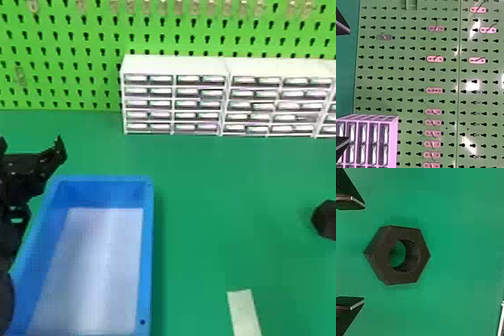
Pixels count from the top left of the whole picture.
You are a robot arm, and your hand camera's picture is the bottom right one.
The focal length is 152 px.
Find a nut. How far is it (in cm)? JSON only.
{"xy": [379, 255], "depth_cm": 20.5}
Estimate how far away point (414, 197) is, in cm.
28.2
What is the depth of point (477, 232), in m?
0.397
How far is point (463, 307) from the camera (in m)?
0.388
